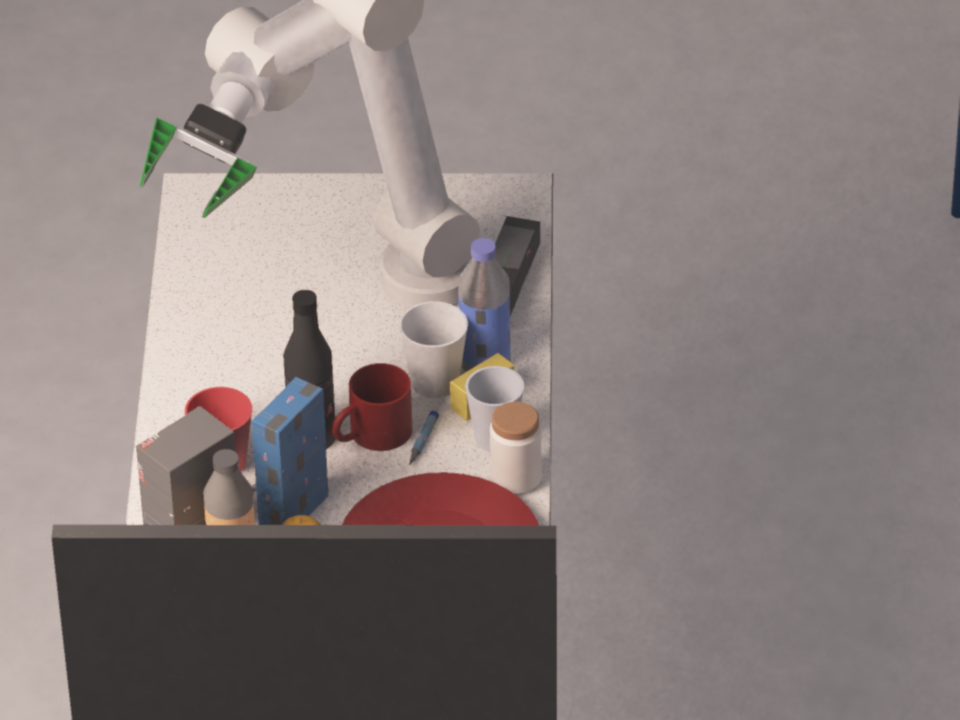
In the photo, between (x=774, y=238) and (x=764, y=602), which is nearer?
(x=764, y=602)

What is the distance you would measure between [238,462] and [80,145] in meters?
2.08

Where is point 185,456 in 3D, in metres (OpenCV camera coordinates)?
(-0.348, 0.114, 5.166)

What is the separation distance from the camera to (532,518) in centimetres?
529.8

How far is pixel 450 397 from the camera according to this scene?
5455mm

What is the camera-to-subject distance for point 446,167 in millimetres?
7083

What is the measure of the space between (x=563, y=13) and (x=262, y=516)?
2.26 m

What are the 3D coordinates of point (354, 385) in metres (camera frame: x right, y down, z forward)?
(-0.155, 0.032, 5.413)

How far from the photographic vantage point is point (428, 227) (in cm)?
552.8

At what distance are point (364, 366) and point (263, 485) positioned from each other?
0.24 metres

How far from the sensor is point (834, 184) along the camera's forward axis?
703.8 centimetres

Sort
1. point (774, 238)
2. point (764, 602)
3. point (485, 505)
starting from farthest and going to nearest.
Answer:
point (774, 238)
point (764, 602)
point (485, 505)

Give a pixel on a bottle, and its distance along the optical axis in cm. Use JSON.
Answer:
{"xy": [484, 306], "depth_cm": 543.1}

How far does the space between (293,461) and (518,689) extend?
22.25 inches

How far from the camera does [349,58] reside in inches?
287.27

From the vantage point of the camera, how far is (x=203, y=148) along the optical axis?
530.9 cm

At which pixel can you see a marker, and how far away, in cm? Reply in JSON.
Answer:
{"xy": [424, 435], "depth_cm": 541.7}

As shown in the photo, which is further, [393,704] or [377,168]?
[377,168]

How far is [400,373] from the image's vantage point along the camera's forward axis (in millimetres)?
5413
